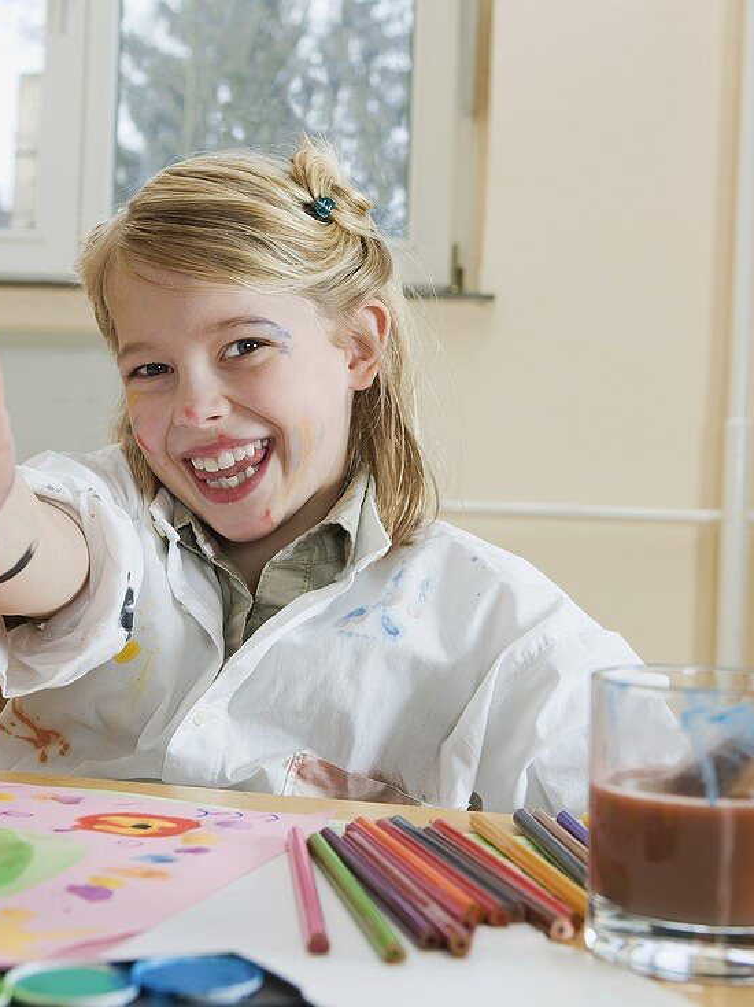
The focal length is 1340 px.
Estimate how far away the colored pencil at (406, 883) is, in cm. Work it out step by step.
Edges: (354, 825), (468, 954)
Physical size parallel to the image plane ~ 6.0 cm
Size in the image = sqrt((468 - 354)**2 + (954 - 825)**2) = 172 px
Distance from the camera = focal length * physical size / size in the image = 1340 * 6.0 / 172 = 46.7 cm
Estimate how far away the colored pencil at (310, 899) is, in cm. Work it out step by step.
Edges: (292, 828), (319, 955)
Physical size parallel to the image plane ~ 4.6 cm
Size in the image = sqrt((319 - 292)**2 + (955 - 828)**2) = 130 px
Distance from the camera = focal length * physical size / size in the image = 1340 * 4.6 / 130 = 47.4 cm
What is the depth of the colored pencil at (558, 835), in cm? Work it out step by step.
Edges: (533, 811), (588, 860)
Physical size parallel to the image plane ~ 3.1 cm
Size in the image = sqrt((588 - 533)**2 + (860 - 811)**2) = 74 px
Distance from the camera = focal length * physical size / size in the image = 1340 * 3.1 / 74 = 56.1 cm
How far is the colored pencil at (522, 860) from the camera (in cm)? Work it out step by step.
Edges: (472, 814), (586, 913)
Physical size parallel to the image plane ~ 5.9 cm
Size in the image = sqrt((586 - 472)**2 + (913 - 814)**2) = 151 px
Distance from the camera = focal length * physical size / size in the image = 1340 * 5.9 / 151 = 52.4 cm
